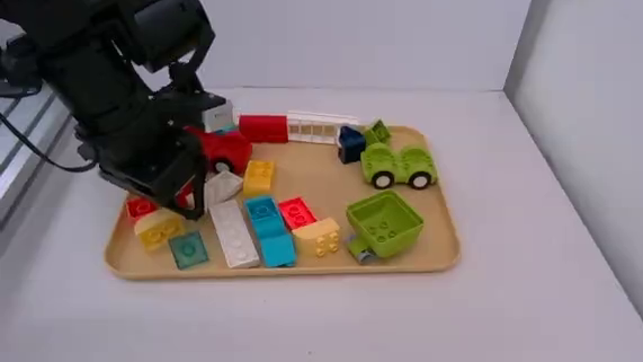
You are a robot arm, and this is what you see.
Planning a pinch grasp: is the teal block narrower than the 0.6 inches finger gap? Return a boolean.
false
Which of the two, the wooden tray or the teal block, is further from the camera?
The wooden tray, I'd say.
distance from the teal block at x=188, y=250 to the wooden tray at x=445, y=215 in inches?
Looks like 12 inches.
